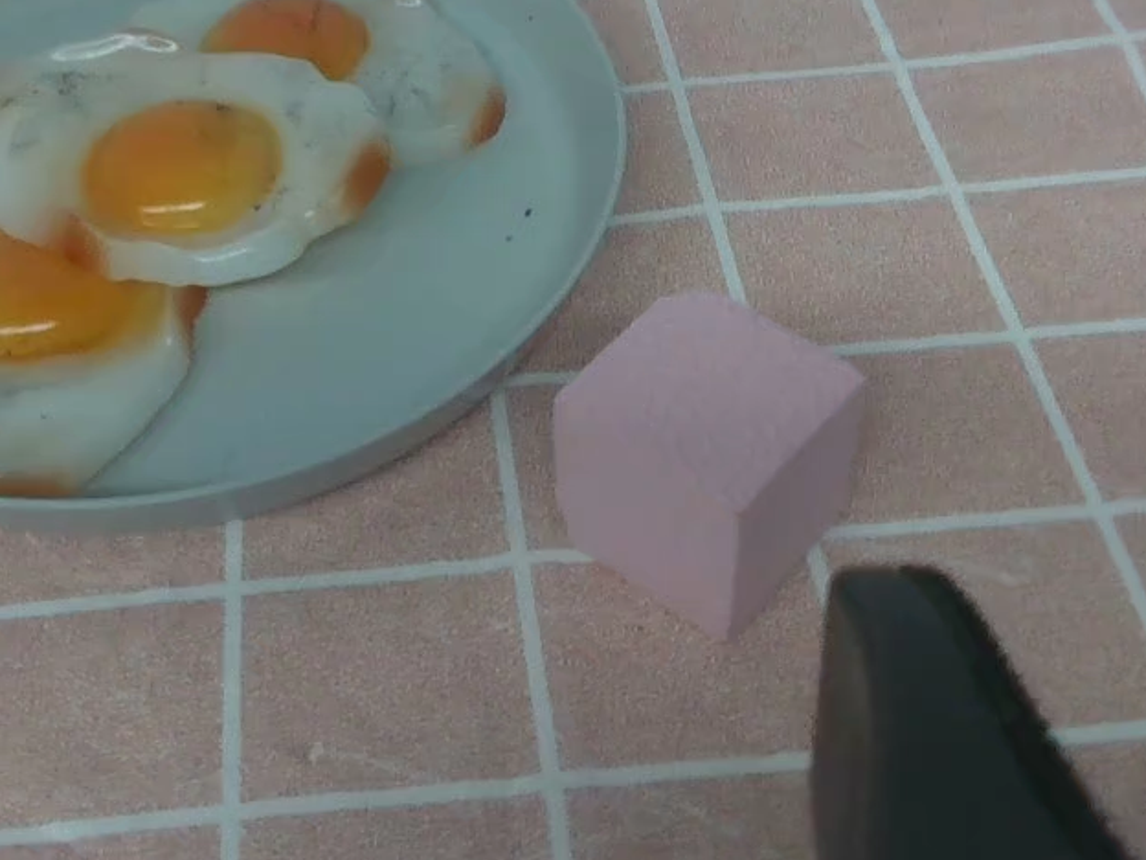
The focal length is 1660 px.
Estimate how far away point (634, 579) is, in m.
0.27
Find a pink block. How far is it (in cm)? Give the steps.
Location: (704, 451)
Edge pixels: (620, 575), (782, 328)
Size in pixels = √((782 - 620)² + (575 - 328)²) = 295 px
Real size ≈ 4.7 cm
Distance = focal length · real size / size in pixels = 1660 · 4.7 / 295 = 26.4 cm
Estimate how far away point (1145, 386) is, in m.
0.29
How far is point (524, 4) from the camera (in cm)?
36.5
